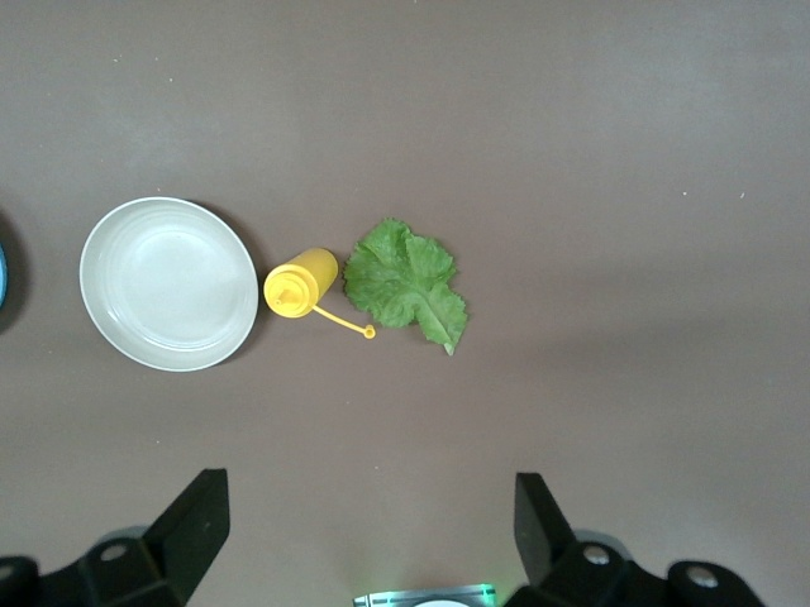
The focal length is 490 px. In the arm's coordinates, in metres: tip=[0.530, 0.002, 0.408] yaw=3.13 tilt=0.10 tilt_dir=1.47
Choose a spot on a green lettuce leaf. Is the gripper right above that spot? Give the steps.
Green lettuce leaf: at (398, 271)
Going straight down, the gripper lands at: (397, 283)
Error right in the image ≈ 0.001 m
Error up in the image ≈ 0.013 m
Image right, in the arm's axes = (cos(yaw), sin(yaw)) = (cos(3.13), sin(3.13)) = (-1.000, 0.012)
Image up, in the arm's axes = (-sin(yaw), cos(yaw)) = (-0.012, -1.000)
Move = error right × image right + error up × image up = 0.001 × (-1.000, 0.012) + 0.013 × (-0.012, -1.000) = (-0.001, -0.013) m
New position = tip + move = (0.530, 0.002) + (-0.001, -0.013) = (0.529, -0.011) m
Distance to move = √((-0.001)² + (-0.013)²) = 0.013 m
Lined up (within 0.02 m)? 0.013 < 0.02, so yes
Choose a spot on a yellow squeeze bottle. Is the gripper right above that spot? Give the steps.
Yellow squeeze bottle: at (296, 285)
Going straight down, the gripper lands at: (397, 283)
Error right in the image ≈ -0.081 m
Error up in the image ≈ 0.023 m
Image right, in the arm's axes = (cos(yaw), sin(yaw)) = (cos(3.13), sin(3.13)) = (-1.000, 0.012)
Image up, in the arm's axes = (-sin(yaw), cos(yaw)) = (-0.012, -1.000)
Move = error right × image right + error up × image up = -0.081 × (-1.000, 0.012) + 0.023 × (-0.012, -1.000) = (0.081, -0.024) m
New position = tip + move = (0.530, 0.002) + (0.081, -0.024) = (0.611, -0.022) m
Distance to move = √(0.081² + (-0.024)²) = 0.084 m
Lined up (within 0.02 m)? 0.084 ≥ 0.02, so no
